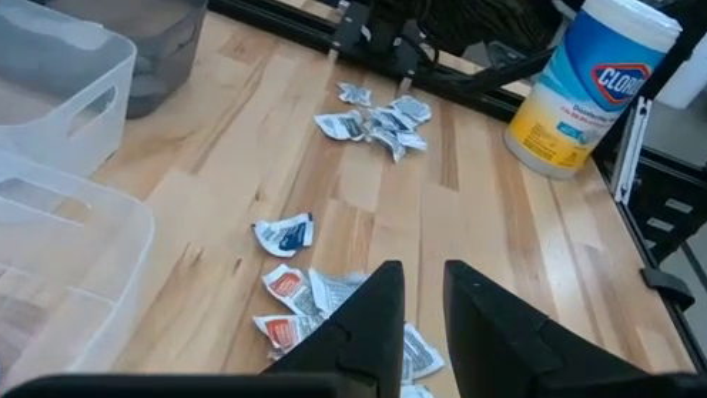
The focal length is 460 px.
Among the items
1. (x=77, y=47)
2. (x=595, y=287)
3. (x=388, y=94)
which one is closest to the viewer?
(x=77, y=47)

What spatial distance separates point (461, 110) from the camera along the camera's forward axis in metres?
0.645

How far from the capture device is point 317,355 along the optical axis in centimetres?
6.3

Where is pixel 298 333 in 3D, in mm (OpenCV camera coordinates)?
(-35, 87, 303)

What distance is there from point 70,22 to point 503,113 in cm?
52.2

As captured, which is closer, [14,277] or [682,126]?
[14,277]

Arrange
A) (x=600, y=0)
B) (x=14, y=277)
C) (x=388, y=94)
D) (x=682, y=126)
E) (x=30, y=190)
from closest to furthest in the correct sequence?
(x=14, y=277) < (x=30, y=190) < (x=600, y=0) < (x=388, y=94) < (x=682, y=126)

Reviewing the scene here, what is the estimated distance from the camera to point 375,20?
2.037 ft

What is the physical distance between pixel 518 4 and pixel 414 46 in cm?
184.9

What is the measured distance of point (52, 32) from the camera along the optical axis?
373mm

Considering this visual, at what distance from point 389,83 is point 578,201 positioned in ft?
0.960

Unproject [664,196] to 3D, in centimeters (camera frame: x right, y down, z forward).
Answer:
(48.8, -0.5, 68.7)

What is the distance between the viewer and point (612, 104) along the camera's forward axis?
51.1 cm

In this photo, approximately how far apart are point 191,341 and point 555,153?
0.467m

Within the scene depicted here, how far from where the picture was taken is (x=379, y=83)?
628 mm

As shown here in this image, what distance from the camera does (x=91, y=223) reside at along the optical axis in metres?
0.325

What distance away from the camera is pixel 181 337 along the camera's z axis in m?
0.283

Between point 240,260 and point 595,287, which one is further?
point 595,287

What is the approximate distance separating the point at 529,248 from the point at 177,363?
1.108 feet

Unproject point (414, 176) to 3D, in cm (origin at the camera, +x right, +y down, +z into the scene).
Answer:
(6.5, -2.4, 48.8)

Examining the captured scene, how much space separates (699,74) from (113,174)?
4551 mm

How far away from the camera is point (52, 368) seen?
0.818 feet

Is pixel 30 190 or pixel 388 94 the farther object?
pixel 388 94
